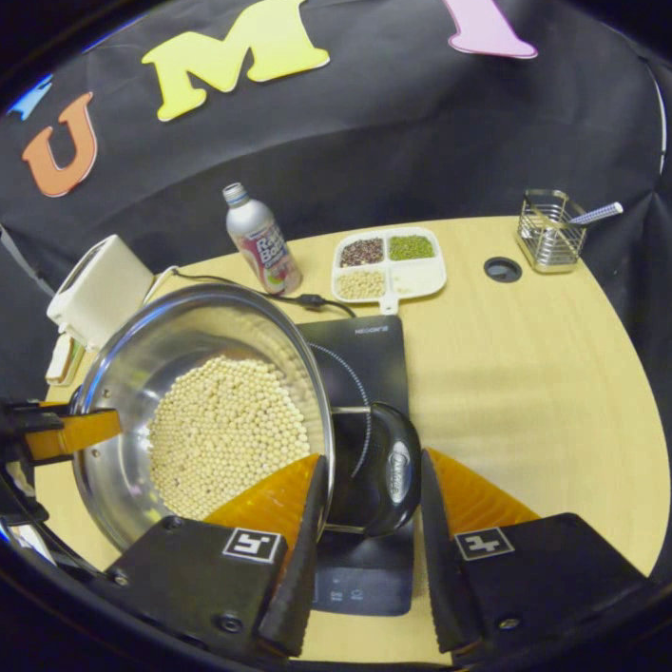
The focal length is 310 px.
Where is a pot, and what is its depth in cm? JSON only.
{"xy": [208, 321], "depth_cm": 24.1}
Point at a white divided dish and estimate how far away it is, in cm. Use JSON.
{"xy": [415, 276], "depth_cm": 39.0}
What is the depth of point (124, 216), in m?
0.527
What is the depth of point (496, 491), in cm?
9.7
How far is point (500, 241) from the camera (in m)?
0.414
